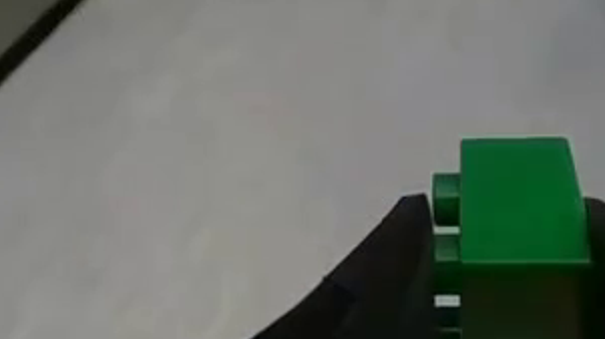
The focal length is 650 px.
1. In terms of distance from the camera, does the spot at x=551, y=53 exceed the green block at pixel x=515, y=263? Return a boolean.
true
2. In terms of distance from the camera, does the spot at x=133, y=139 exceed the spot at x=563, y=171? Return a boolean.
true
3. In terms of distance from the camera, does the spot at x=286, y=201 exceed the spot at x=218, y=9? Return a boolean.
false
4. How far back from the lens is the spot at x=501, y=29? A rough figure will do.
35 cm from the camera.
